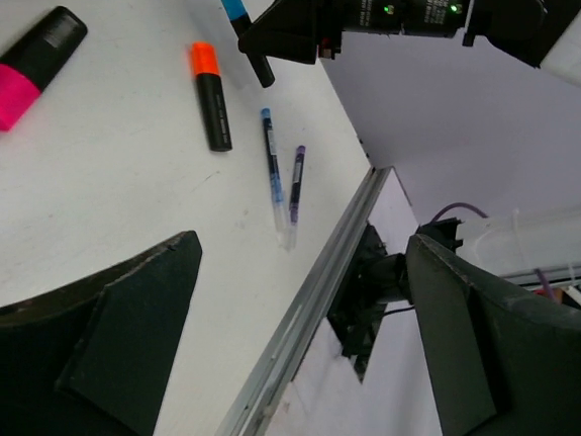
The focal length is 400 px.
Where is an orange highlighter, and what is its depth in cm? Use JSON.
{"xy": [210, 98], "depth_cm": 37.1}
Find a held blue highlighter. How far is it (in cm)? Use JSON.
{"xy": [243, 26], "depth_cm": 37.3}
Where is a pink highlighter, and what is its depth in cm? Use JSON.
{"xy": [35, 67], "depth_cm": 24.0}
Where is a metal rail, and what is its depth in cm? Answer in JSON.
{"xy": [303, 299], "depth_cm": 43.1}
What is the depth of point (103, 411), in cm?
8.7
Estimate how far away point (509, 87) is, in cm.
62.3
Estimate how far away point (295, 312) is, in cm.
41.5
